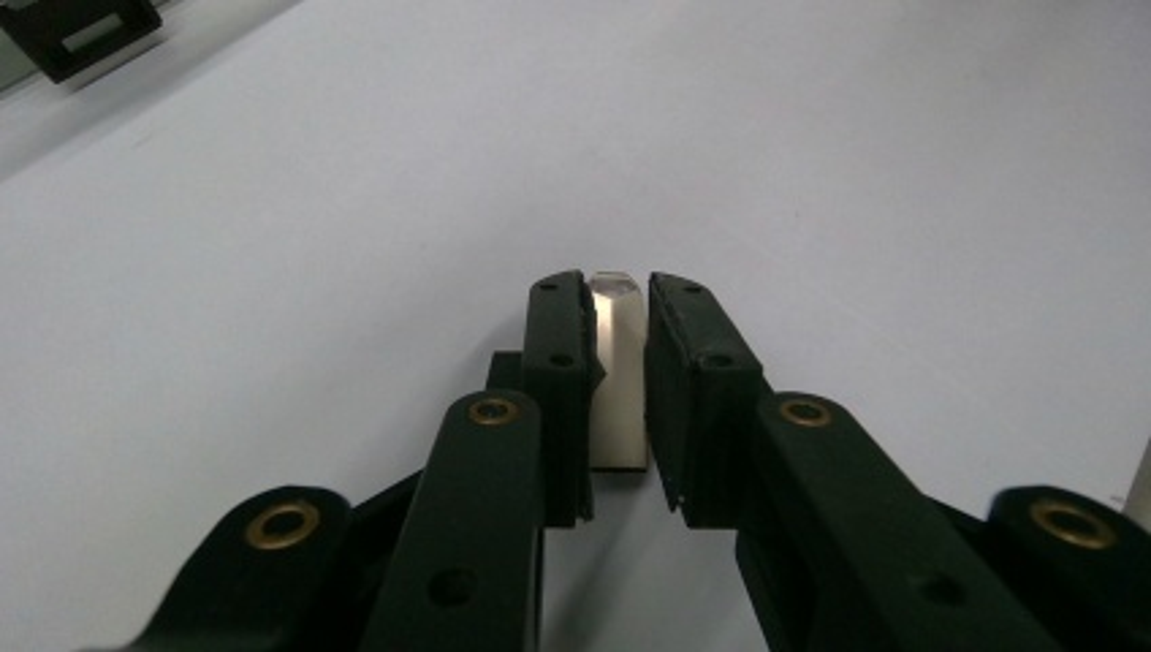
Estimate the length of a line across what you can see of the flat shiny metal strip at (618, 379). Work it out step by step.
True span ≈ 3.4 cm
Edge pixels: (617, 272), (620, 468)
Span in pixels = √((620 - 617)² + (468 - 272)²) = 196 px
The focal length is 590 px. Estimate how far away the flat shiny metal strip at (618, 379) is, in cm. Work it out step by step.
Distance = focal length · true span / span in pixels = 590 · 3.4 / 196 = 10.2 cm
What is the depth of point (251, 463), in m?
0.099
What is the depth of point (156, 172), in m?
0.123
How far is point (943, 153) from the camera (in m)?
0.143
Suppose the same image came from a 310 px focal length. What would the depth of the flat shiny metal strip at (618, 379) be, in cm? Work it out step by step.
Distance = focal length · true span / span in pixels = 310 · 3.4 / 196 = 5.4 cm
